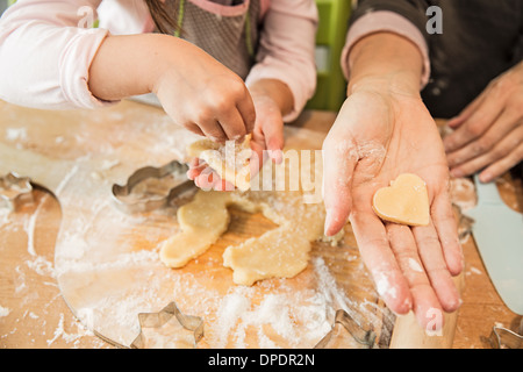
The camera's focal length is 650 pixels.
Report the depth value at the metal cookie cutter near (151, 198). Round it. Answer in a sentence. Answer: In this image, the depth of the metal cookie cutter near (151, 198) is roughly 0.60 m.
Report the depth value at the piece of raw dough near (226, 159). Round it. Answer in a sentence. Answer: In this image, the depth of the piece of raw dough near (226, 159) is roughly 0.52 m.
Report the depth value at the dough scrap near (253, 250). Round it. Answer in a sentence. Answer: In this image, the depth of the dough scrap near (253, 250) is roughly 0.55 m.
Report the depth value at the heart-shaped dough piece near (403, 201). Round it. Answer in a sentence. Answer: In this image, the depth of the heart-shaped dough piece near (403, 201) is roughly 0.51 m.
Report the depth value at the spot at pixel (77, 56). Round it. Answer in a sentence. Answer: In this image, the depth of the spot at pixel (77, 56) is roughly 0.49 m.
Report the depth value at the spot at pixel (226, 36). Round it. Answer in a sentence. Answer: In this image, the depth of the spot at pixel (226, 36) is roughly 0.62 m.
